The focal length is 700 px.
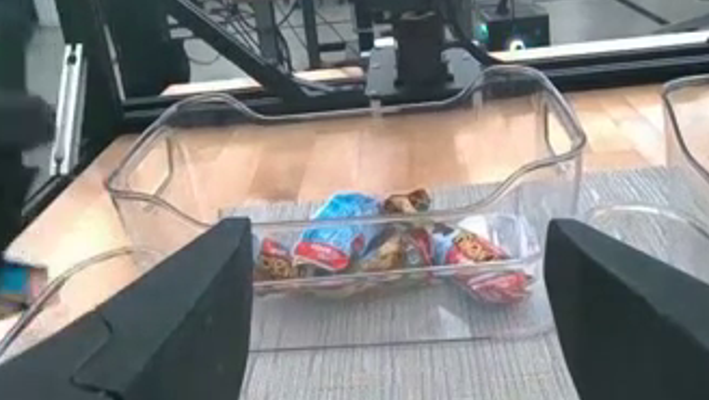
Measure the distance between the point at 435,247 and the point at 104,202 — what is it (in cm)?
35.2

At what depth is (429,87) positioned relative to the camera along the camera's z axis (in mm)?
713

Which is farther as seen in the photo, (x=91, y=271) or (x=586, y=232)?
(x=91, y=271)

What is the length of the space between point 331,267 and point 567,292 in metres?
0.32

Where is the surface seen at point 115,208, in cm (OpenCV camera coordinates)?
(-20.9, 0.7, 60.1)

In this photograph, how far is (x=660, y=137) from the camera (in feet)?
2.02

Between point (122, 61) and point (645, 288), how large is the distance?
80.4 cm

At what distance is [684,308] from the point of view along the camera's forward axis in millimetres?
76

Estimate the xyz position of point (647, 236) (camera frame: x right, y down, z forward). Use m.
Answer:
(0.194, 0.023, 0.464)

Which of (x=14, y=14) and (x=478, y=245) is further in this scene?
(x=478, y=245)

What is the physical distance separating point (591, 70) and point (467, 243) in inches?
17.04

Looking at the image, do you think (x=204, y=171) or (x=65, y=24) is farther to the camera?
(x=65, y=24)

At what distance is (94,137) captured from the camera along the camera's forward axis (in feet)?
2.54

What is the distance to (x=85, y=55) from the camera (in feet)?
2.49

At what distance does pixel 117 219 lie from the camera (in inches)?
23.36

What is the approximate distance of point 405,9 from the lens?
2.175 feet

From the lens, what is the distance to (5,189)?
344mm

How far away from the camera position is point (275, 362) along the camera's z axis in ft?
1.27

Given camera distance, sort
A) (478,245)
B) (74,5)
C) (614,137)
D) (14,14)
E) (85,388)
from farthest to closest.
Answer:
(74,5) → (614,137) → (478,245) → (14,14) → (85,388)

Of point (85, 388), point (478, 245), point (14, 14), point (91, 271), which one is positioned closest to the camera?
point (85, 388)

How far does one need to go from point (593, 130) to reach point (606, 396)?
59.6cm

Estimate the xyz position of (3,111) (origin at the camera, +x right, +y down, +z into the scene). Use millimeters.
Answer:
(-155, -39, 297)

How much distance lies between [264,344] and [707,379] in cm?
35.0
